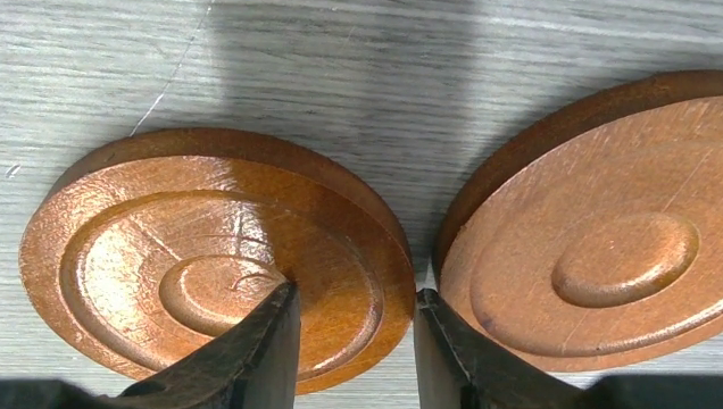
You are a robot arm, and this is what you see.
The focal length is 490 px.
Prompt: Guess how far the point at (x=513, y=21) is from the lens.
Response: approximately 10.0 cm

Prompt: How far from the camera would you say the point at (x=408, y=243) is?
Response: approximately 13.9 cm

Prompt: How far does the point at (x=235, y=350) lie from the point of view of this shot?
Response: approximately 9.0 cm

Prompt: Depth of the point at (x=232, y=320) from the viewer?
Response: approximately 14.8 cm

